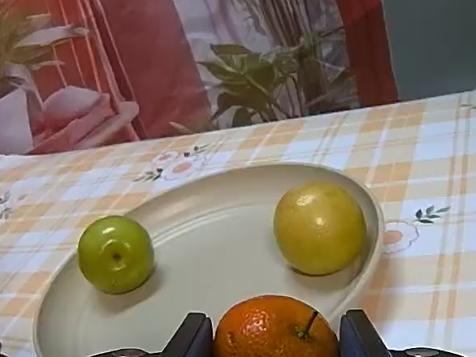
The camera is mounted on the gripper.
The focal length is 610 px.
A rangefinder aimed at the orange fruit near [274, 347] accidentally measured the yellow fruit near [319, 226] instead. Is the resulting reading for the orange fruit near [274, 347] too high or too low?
too high
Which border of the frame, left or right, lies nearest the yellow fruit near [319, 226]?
right
